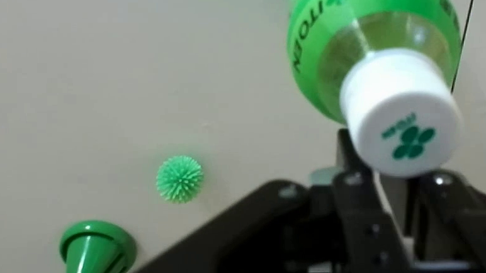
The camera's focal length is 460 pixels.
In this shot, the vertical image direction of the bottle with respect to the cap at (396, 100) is up.
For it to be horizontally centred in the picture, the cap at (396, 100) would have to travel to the left.
